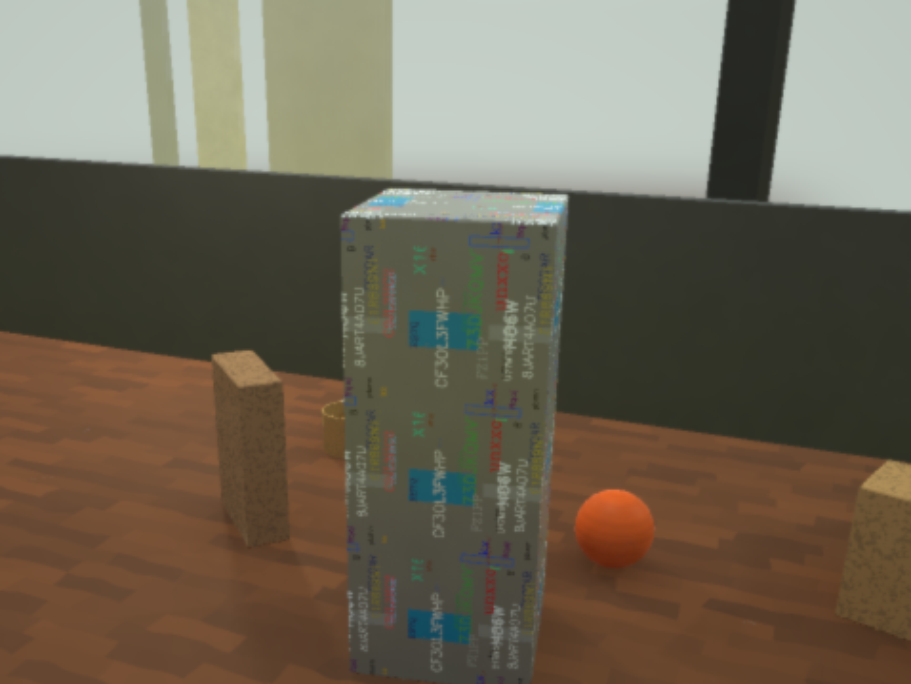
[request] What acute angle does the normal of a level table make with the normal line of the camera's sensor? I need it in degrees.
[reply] about 74°
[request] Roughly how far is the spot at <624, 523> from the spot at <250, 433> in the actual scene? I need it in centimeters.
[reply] about 20.6 centimeters
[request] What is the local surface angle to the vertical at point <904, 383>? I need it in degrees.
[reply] about 0°
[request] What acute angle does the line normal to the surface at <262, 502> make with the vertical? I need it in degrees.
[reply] about 90°
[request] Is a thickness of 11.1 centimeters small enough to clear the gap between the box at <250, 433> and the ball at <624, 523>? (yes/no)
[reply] yes
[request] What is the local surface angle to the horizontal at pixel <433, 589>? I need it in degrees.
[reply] about 90°
